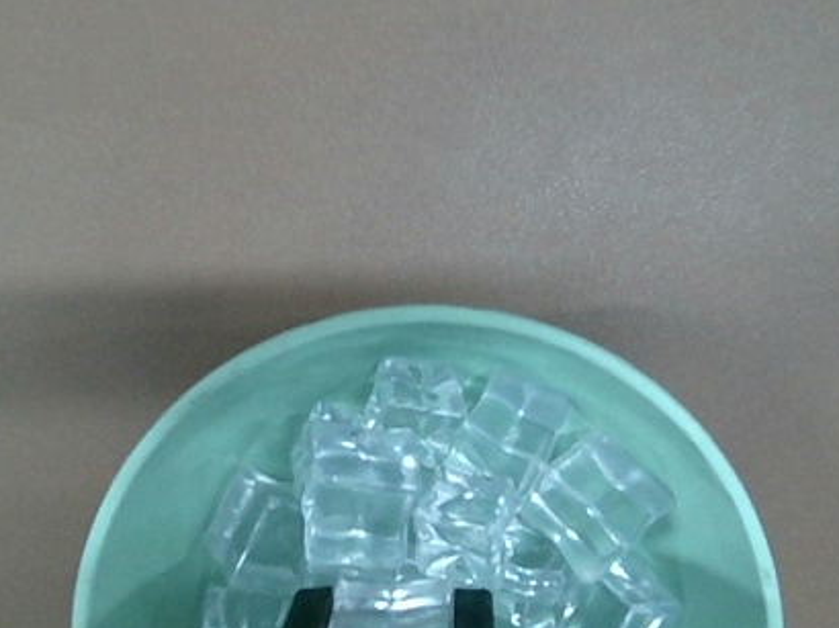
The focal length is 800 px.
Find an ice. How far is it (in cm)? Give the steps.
Position in the image: (596, 498)
Edge pixels: (555, 541), (635, 462)
Span in the image = √((635 − 555)² + (541 − 462)²) = 112 px
Actual span ≈ 2.5 cm
Depth = focal length × actual span / span in the image = 800 × 2.5 / 112 = 17.9 cm
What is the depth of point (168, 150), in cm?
19.1
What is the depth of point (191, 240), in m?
0.19
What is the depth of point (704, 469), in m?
0.15
